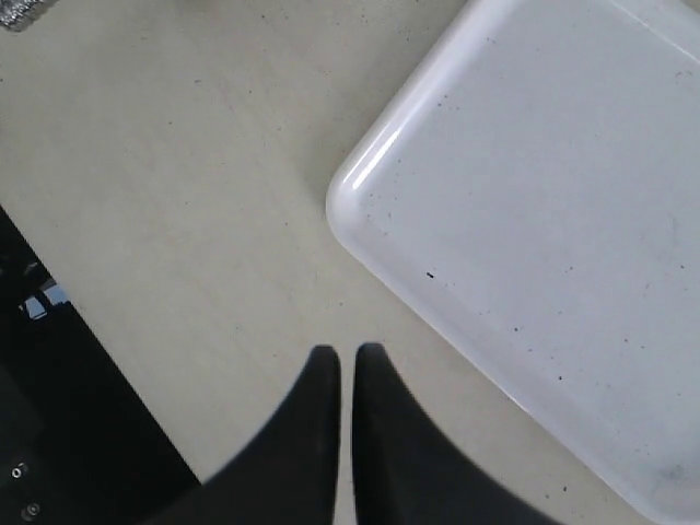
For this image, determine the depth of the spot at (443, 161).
around 30.0 centimetres
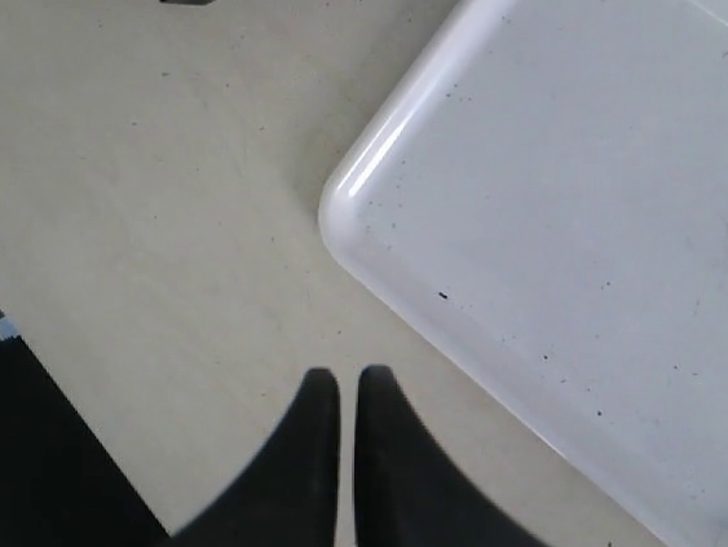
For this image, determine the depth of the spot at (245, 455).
around 34.9 centimetres
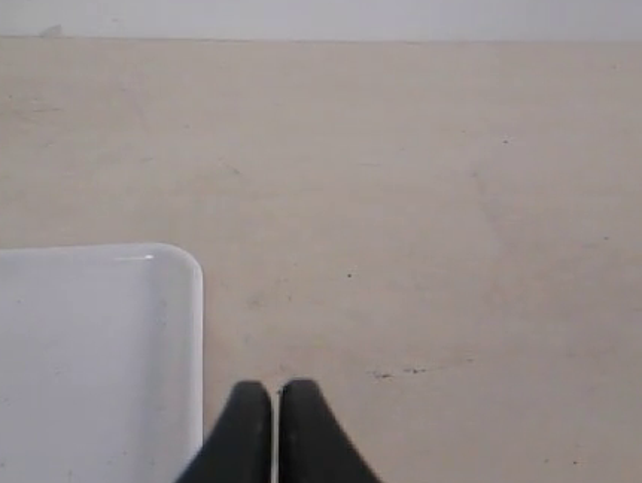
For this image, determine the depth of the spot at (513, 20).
around 63.7 centimetres
